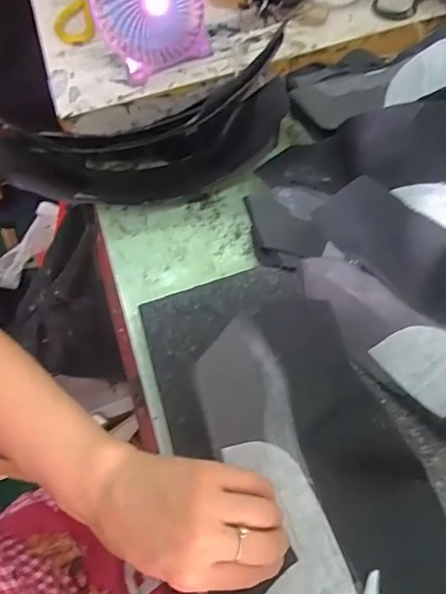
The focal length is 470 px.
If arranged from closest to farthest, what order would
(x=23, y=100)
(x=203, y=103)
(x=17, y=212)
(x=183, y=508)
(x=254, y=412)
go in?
(x=183, y=508)
(x=254, y=412)
(x=203, y=103)
(x=23, y=100)
(x=17, y=212)

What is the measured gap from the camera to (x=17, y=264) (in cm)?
81.2

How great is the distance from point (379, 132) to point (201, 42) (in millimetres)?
308

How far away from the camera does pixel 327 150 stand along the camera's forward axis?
46.1cm

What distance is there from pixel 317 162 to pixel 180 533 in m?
0.357

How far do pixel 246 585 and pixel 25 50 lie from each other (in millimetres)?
882

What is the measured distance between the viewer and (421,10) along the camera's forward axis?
2.030ft

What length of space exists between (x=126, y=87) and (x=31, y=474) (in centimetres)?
46.7

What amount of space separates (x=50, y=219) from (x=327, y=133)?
1.521 feet

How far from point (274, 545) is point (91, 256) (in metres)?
0.381

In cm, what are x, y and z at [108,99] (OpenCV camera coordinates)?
(-12.7, -23.2, 58.4)

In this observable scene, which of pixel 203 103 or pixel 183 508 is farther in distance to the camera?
pixel 203 103

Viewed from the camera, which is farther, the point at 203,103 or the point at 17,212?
the point at 17,212

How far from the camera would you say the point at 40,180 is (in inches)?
19.75

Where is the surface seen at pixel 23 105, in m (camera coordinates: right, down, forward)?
(-0.373, -0.370, 0.982)

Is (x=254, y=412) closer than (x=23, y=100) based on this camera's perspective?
Yes

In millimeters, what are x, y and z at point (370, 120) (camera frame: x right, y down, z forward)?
(132, -153, 398)

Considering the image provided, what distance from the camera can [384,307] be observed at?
1.198 feet

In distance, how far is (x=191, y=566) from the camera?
0.837ft

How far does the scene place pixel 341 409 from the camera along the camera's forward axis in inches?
13.17

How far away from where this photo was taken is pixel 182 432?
37.6 centimetres

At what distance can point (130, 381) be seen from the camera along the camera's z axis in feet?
1.447

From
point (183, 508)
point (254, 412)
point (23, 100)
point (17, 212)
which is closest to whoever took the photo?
point (183, 508)
